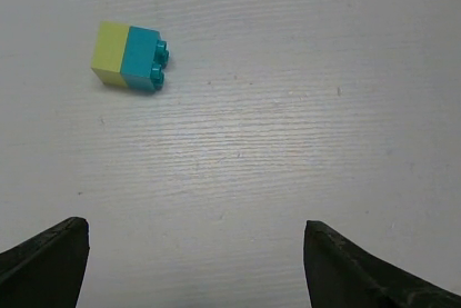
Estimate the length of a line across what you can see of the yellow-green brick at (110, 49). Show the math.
Physical span ~ 3.9 cm
Edges: (109, 83), (111, 22)
Span in pixels = sqrt((111 - 109)**2 + (83 - 22)**2) = 61 px
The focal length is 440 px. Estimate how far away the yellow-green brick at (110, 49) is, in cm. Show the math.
Depth = focal length * physical span / span in pixels = 440 * 3.9 / 61 = 28.1 cm
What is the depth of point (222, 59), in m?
0.308
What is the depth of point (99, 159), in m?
0.302
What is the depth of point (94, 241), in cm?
29.7
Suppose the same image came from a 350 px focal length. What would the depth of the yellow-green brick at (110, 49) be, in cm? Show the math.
Depth = focal length * physical span / span in pixels = 350 * 3.9 / 61 = 22.4 cm
